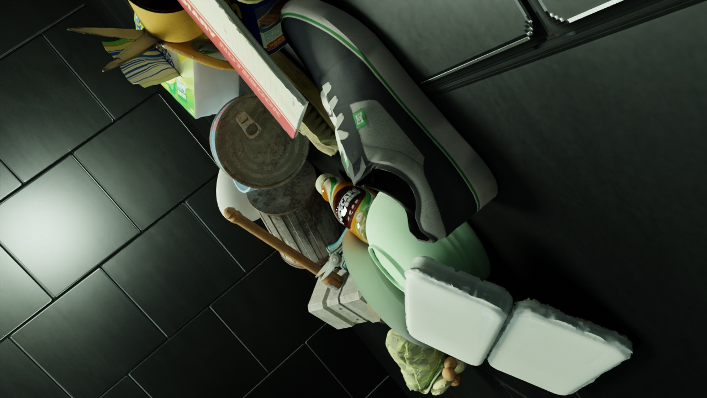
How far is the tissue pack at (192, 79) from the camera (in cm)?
75.1
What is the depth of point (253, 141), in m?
0.678
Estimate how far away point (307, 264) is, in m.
0.815
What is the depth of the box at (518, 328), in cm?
48.3
